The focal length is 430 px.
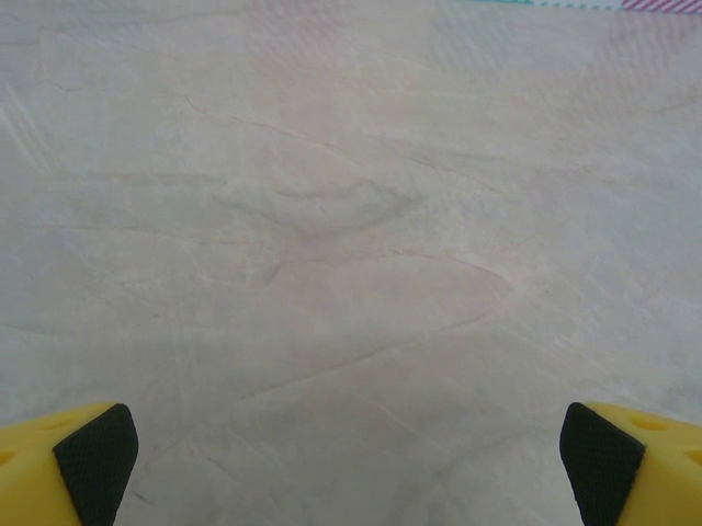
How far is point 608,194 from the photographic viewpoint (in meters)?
0.225

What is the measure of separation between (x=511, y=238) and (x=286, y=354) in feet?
0.385

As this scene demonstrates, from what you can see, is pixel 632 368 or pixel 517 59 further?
pixel 517 59

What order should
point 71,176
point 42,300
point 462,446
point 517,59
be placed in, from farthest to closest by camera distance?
point 517,59, point 71,176, point 42,300, point 462,446

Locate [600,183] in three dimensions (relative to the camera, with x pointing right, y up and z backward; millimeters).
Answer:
(138, 44, -230)

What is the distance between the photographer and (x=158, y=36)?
0.291 meters

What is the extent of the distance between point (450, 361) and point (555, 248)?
0.082 metres

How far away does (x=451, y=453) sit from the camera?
0.464ft

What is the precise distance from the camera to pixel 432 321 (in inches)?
6.74

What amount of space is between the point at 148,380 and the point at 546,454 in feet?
0.453

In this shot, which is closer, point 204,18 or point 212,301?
point 212,301

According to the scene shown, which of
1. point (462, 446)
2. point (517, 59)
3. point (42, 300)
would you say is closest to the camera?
point (462, 446)

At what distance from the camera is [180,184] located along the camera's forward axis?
20.7cm

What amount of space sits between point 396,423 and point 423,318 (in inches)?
1.73

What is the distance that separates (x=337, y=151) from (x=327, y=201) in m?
0.038

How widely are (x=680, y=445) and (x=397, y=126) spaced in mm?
209

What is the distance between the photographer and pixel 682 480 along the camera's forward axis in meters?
0.064

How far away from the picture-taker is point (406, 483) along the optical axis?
0.135 metres

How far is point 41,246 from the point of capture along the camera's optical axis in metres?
0.180

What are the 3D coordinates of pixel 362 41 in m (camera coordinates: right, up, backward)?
(0.013, 0.161, -0.308)

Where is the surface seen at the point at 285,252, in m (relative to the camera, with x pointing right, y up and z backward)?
(-0.026, 0.005, -0.187)

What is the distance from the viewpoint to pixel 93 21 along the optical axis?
0.298 m

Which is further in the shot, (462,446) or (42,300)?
(42,300)
